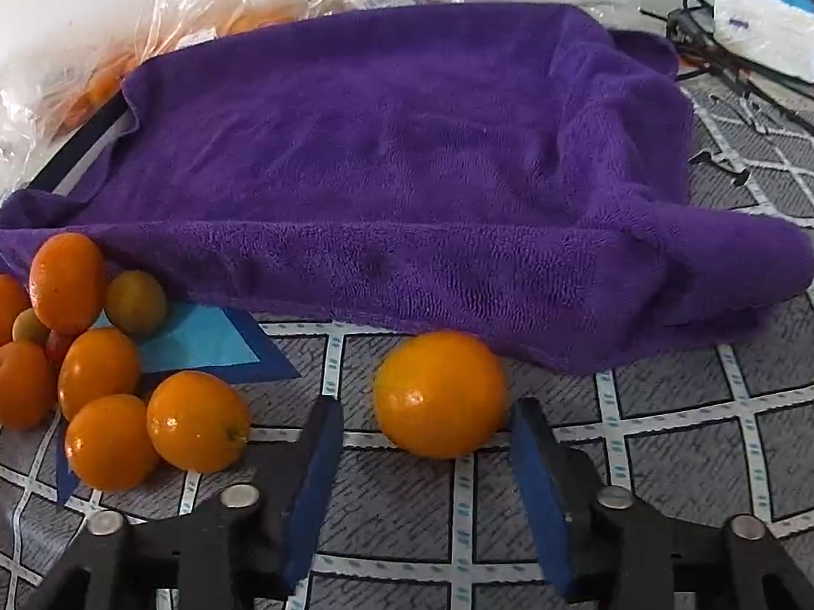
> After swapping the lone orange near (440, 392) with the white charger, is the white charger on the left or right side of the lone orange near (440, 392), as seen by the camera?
Left.
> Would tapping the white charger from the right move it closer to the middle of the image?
Yes.
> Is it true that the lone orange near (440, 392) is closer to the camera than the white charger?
Yes.
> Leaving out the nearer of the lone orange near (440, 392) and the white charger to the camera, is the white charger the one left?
Yes.
